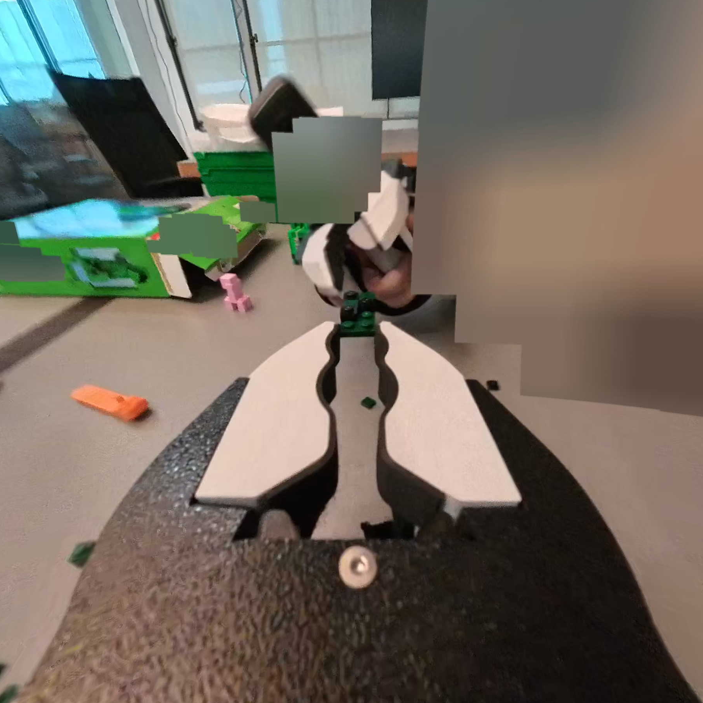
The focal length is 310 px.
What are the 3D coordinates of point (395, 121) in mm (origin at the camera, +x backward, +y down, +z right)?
(-3491, -2565, 492)

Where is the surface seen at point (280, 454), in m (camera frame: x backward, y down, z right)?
(-0.072, 0.024, -0.016)

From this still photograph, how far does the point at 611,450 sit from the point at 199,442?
0.236 metres

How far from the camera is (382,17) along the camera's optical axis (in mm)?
2101

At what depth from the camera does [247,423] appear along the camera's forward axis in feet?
0.261

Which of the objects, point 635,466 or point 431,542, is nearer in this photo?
point 431,542

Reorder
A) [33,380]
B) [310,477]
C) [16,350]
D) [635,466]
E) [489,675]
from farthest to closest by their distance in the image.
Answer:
[16,350] > [33,380] > [635,466] > [310,477] > [489,675]

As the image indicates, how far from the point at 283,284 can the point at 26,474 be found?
29.0cm

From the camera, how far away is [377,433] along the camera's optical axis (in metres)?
0.219

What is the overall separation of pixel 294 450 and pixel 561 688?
2.17 inches

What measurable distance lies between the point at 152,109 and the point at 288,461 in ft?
5.898

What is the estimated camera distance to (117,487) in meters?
0.192

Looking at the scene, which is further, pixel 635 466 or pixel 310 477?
pixel 635 466

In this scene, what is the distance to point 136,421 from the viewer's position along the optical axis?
23.4cm

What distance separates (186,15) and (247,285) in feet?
15.226

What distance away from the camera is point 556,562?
5.4 cm

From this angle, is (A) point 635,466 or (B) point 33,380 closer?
(A) point 635,466

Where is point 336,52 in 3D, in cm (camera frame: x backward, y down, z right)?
(-329.6, -316.0, -15.8)

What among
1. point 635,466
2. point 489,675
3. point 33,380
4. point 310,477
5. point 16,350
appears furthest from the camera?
point 16,350

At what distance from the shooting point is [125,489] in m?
0.191

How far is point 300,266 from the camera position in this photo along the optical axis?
1.507ft

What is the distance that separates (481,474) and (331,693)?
45mm

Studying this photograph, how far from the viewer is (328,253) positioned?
180 mm
